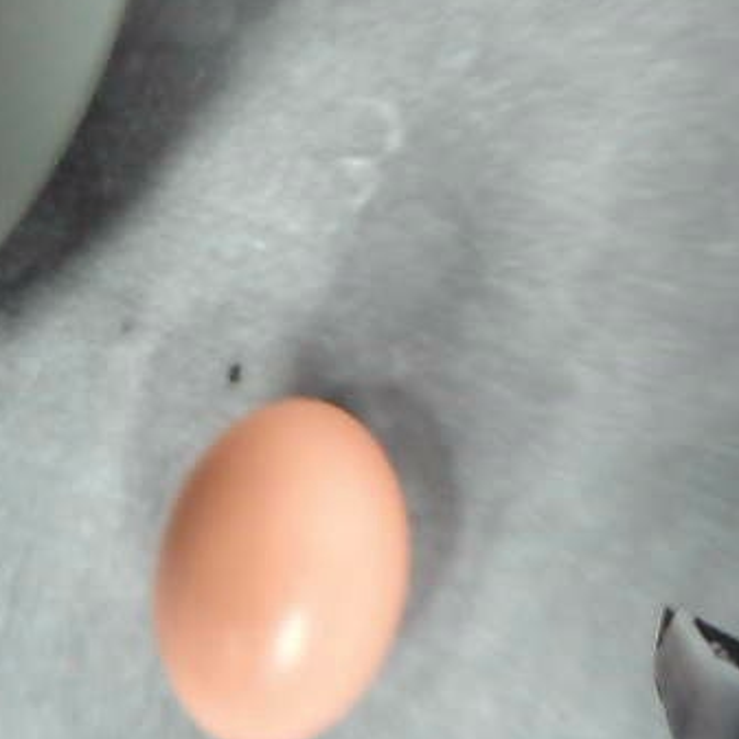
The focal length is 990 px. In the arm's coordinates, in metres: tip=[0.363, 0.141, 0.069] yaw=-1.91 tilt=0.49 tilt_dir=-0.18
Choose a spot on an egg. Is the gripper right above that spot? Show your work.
Egg: at (283, 553)
Going straight down, the gripper lands at: (328, 621)
Offset right in the picture ≈ -0.007 m
Offset up in the picture ≈ 0.010 m
Picture right, in the arm's axes = (cos(yaw), sin(yaw)) = (cos(-1.91), sin(-1.91)) = (-0.333, -0.943)
Picture up, in the arm's axes = (-sin(yaw), cos(yaw)) = (0.943, -0.333)
Move = offset right × picture right + offset up × picture up = -0.007 × (-0.333, -0.943) + 0.010 × (0.943, -0.333) = (0.012, 0.003) m
Target = tip + move = (0.363, 0.141) + (0.012, 0.003) = (0.375, 0.144) m
Distance to move = √(0.012² + 0.003²) = 0.012 m
Lined up (within 0.02 m)? 0.012 < 0.02, so yes
